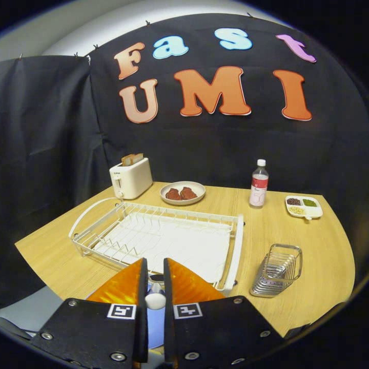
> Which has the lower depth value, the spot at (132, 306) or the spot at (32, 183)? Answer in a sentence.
For the spot at (132, 306) versus the spot at (32, 183), closer to the camera is the spot at (132, 306).
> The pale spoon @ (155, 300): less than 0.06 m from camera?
No.
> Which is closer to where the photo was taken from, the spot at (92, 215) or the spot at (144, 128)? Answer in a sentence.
The nearer to the camera, of the spot at (92, 215) and the spot at (144, 128), is the spot at (92, 215).
